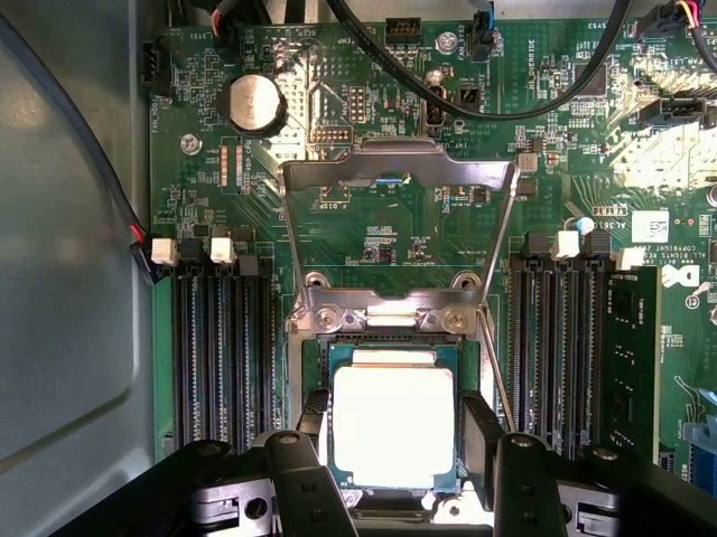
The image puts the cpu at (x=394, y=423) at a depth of 145 millimetres.
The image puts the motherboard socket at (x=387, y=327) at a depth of 158 millimetres.
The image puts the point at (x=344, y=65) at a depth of 161 millimetres.
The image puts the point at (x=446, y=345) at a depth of 157 millimetres.
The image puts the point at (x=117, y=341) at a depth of 148 millimetres.
